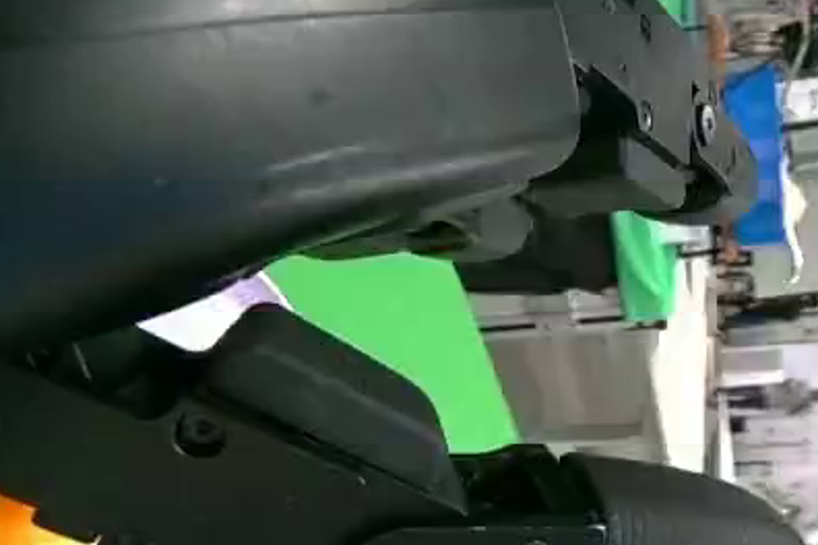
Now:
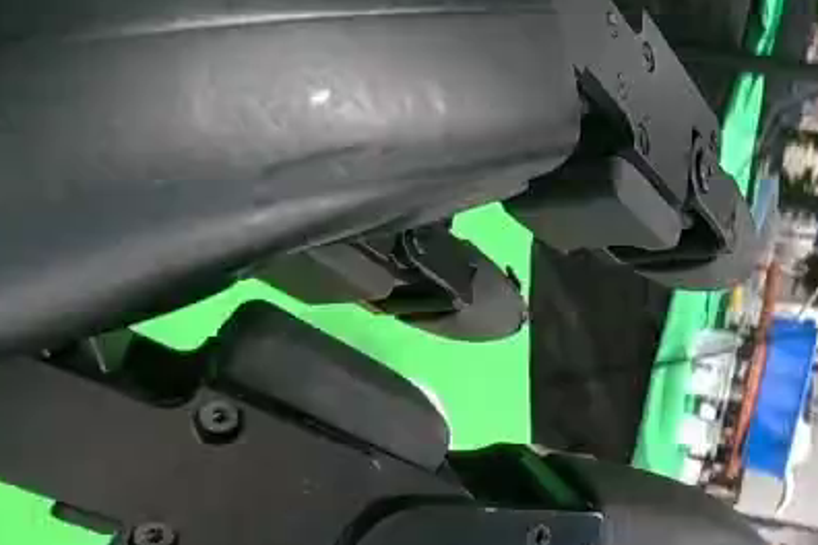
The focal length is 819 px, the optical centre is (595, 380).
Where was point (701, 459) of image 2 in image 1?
[696, 254]
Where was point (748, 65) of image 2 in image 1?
out of view
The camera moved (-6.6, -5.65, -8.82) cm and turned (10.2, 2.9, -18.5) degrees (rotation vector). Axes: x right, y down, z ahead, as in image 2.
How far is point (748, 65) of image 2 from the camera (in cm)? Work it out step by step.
In image 1: out of view, so can't triangulate
Estimated depth ~ 88.1 cm
